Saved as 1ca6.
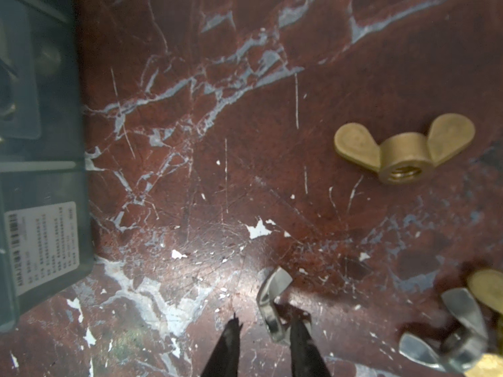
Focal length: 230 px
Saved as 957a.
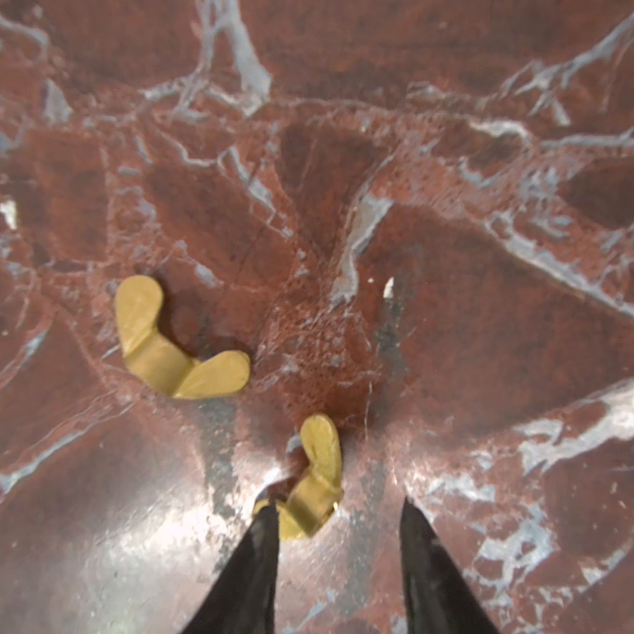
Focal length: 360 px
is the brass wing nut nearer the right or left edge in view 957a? Left
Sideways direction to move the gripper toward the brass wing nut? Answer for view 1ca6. Right
